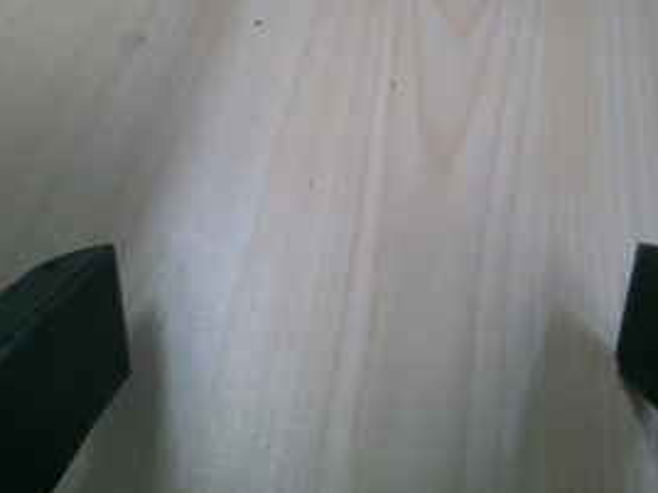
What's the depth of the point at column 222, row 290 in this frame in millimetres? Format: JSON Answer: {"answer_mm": 105}
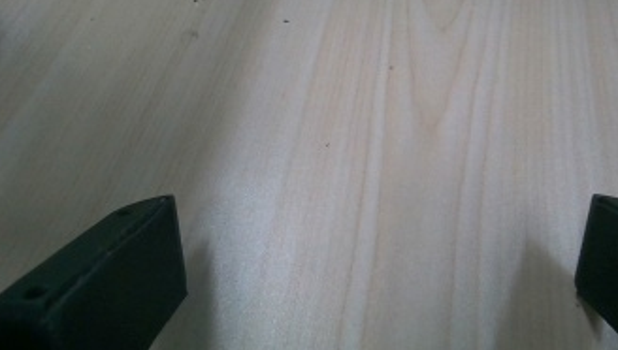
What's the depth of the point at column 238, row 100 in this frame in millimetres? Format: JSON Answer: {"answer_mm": 124}
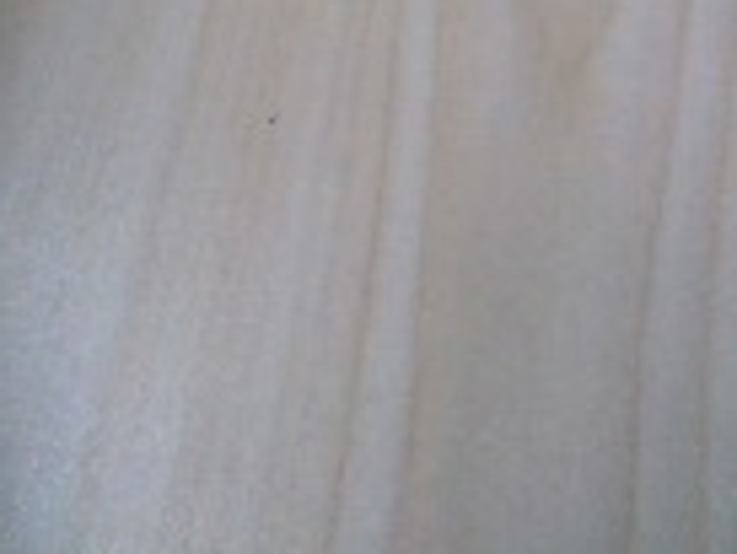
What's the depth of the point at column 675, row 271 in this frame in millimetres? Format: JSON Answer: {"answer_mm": 110}
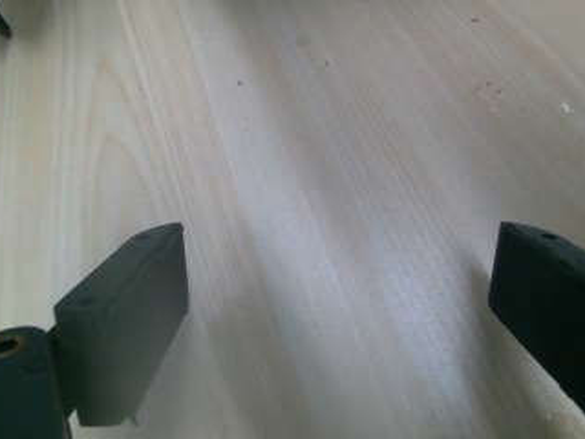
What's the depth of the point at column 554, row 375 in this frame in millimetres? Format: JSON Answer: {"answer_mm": 72}
